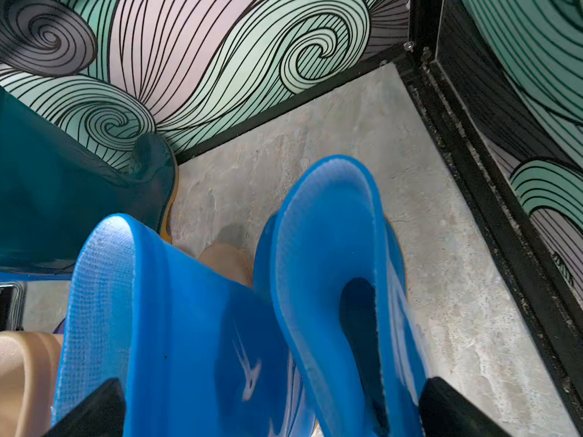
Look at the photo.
1. What's the distance between the gripper's fingertips and the beige boot near x=0, y=396?
A) 3.5 centimeters
B) 7.1 centimeters
C) 14.6 centimeters
C)
